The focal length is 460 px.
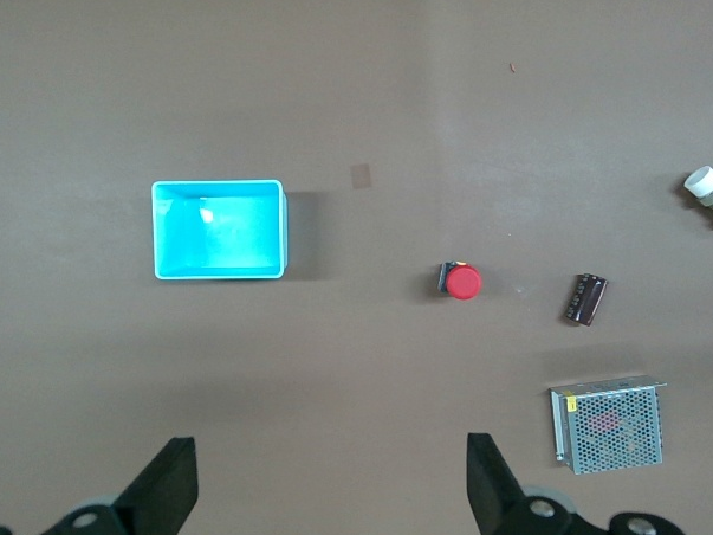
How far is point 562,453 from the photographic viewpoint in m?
0.574

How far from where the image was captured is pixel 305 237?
577 mm

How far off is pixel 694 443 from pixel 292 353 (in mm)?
534

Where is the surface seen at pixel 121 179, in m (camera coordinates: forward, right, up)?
(0.576, -0.295, 0.110)

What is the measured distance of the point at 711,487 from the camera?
0.583 meters

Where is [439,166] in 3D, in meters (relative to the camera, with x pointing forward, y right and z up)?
(0.570, 0.103, 0.126)

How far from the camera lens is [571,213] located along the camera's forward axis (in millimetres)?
570

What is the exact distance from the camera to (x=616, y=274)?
572mm

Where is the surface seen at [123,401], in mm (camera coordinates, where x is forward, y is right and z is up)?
(589, -300, -173)

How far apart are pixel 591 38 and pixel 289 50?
1.223 ft

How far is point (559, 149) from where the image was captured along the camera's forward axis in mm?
566

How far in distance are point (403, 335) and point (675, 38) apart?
49.6cm

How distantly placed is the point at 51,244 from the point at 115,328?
0.435ft

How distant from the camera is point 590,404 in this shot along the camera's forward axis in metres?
0.546

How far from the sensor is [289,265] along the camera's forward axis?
57.9 cm

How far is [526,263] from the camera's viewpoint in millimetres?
574

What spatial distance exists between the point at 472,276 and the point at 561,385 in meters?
0.211

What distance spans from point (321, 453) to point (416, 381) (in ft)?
0.510
